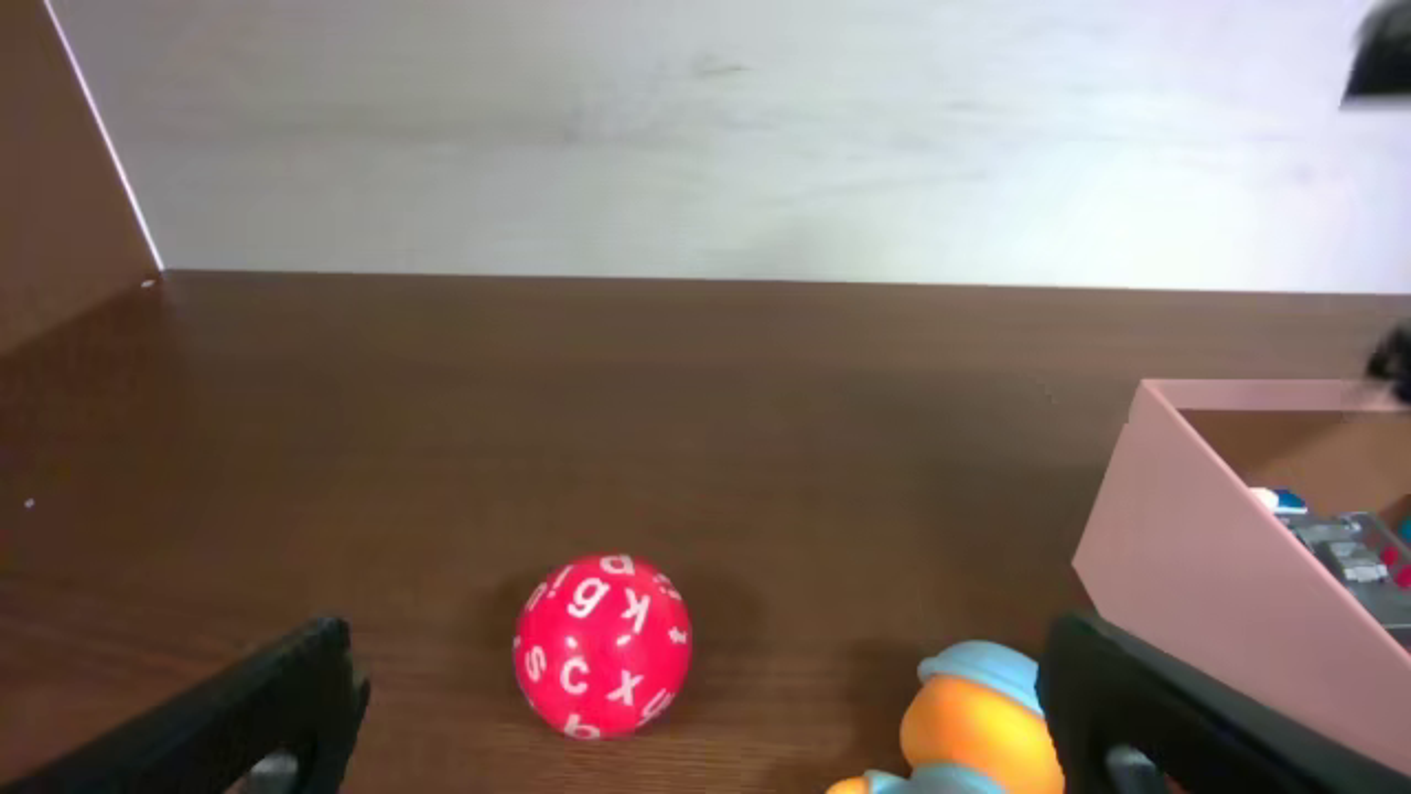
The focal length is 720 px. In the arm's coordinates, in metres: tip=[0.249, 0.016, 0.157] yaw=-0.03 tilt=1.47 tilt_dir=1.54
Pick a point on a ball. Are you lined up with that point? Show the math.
Ball: at (605, 625)
Going straight down, the gripper lands: below the image
Error right in the image: about -0.033 m
Error up in the image: about 0.093 m
Image right, in the arm's axes = (cos(yaw), sin(yaw)) = (cos(-0.03), sin(-0.03)) = (1.000, -0.030)
Image up, in the arm's axes = (-sin(yaw), cos(yaw)) = (0.030, 1.000)
Move = error right * image right + error up * image up = -0.033 * (1.000, -0.030) + 0.093 * (0.030, 1.000) = (-0.030, 0.094) m
New position = tip + move = (0.249, 0.016) + (-0.030, 0.094) = (0.219, 0.110) m
Length of the move = sqrt((-0.030)^2 + 0.094^2) = 0.099 m
Lined up (within 0.02 m)? 0.099 >= 0.02, so no
